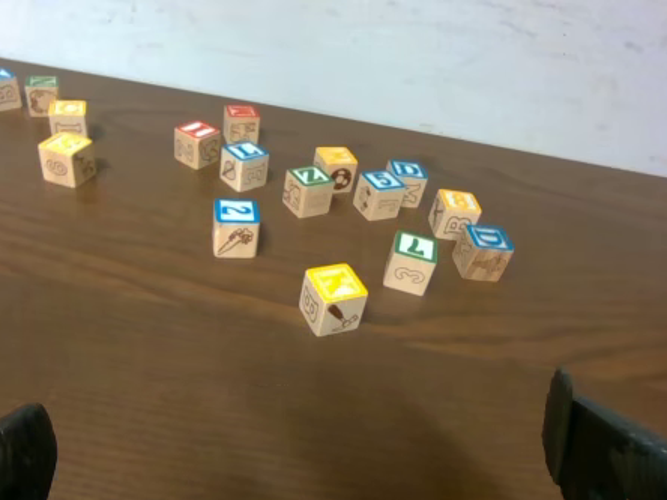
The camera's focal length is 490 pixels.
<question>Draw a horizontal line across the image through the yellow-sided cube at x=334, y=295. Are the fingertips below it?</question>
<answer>yes</answer>
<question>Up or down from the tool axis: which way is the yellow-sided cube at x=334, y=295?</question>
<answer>down</answer>
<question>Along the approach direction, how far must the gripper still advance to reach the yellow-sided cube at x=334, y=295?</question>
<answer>18.6 centimeters</answer>
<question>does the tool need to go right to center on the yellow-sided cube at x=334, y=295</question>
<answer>yes</answer>
